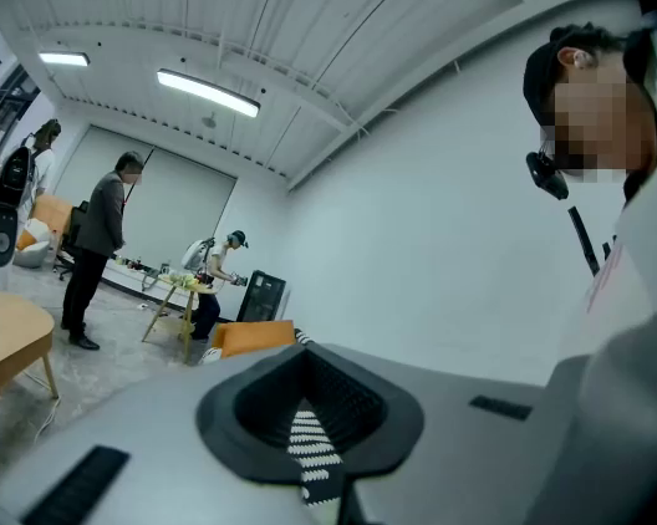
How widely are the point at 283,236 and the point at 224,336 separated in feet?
5.792

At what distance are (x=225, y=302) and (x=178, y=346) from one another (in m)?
1.129

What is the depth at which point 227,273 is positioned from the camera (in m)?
2.412

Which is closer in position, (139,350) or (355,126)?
(139,350)

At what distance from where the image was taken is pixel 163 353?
3.556ft

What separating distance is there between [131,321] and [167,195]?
6.047 ft

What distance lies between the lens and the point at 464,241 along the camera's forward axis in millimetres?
675

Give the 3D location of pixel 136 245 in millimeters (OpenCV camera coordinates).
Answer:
(-2660, -202, 1804)

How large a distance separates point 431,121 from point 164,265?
3.281 meters

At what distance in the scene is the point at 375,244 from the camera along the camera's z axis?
109.7cm

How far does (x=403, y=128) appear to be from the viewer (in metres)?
1.141

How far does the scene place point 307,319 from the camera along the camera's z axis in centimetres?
140.7

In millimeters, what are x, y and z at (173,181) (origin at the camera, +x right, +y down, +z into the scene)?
(-2268, -1211, 2058)

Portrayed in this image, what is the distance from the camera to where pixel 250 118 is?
1.694 meters

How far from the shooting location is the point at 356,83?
46.21 inches

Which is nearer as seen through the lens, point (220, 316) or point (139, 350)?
point (139, 350)

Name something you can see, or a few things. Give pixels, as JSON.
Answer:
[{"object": "person", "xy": [95, 248]}]

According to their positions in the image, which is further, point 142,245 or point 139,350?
point 142,245
